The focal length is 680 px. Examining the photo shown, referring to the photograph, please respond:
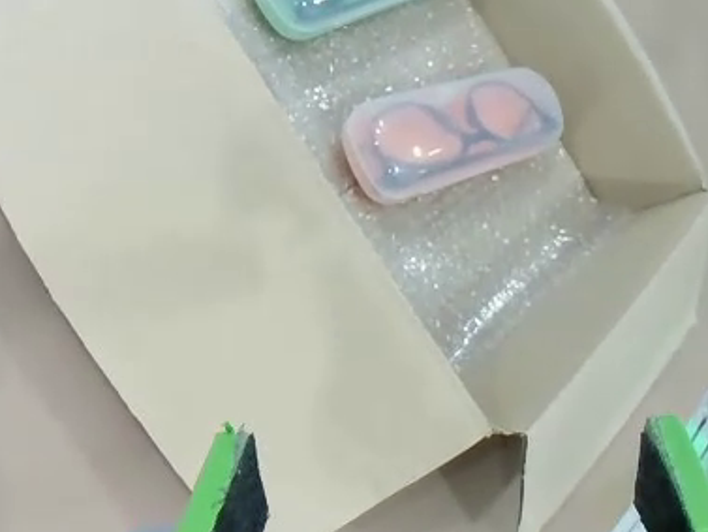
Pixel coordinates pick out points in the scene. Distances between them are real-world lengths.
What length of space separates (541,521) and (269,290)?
0.22 m

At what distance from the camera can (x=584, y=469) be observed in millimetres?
393

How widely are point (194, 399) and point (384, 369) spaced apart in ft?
0.28

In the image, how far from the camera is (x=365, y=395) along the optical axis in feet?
0.95

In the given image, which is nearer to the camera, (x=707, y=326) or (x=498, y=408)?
(x=498, y=408)

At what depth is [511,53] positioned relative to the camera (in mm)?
478

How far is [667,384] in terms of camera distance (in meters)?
0.51

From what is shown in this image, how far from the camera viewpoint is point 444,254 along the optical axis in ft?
1.37

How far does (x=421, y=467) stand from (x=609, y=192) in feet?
0.94

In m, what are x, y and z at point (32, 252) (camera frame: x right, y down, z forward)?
(-0.143, -0.005, 0.281)

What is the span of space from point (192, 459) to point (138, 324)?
6.5 centimetres

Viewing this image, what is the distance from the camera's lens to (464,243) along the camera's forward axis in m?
0.43

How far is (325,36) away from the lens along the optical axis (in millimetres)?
407

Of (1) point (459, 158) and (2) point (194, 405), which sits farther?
(1) point (459, 158)

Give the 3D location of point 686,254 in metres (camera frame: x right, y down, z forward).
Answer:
(0.210, -0.007, 0.396)

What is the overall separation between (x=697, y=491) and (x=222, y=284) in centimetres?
21.3

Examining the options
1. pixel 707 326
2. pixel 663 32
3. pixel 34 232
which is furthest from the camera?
pixel 663 32

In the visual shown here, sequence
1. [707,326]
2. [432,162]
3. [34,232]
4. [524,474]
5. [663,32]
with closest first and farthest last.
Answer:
1. [34,232]
2. [524,474]
3. [432,162]
4. [707,326]
5. [663,32]

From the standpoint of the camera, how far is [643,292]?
350 millimetres

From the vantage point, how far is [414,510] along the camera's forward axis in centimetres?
38.3

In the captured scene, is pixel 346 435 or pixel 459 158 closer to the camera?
pixel 346 435

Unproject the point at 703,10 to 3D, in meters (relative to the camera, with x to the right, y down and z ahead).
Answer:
(0.390, -0.290, 0.661)

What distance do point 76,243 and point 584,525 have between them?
37.9 centimetres
